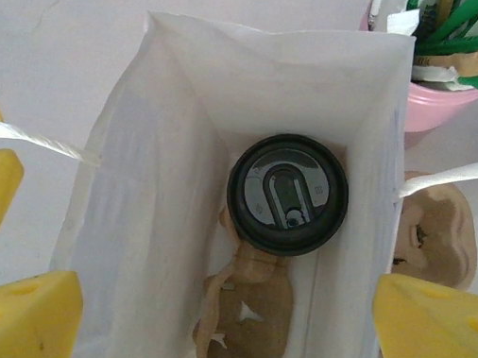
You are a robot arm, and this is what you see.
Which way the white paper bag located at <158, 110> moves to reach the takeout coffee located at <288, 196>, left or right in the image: right.
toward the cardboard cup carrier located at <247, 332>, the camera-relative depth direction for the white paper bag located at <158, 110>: farther
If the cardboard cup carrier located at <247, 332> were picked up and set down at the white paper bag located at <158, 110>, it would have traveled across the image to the left.
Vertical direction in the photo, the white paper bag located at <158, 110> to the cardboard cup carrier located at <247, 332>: down.
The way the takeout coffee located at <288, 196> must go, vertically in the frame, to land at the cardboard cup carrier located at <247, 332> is down.
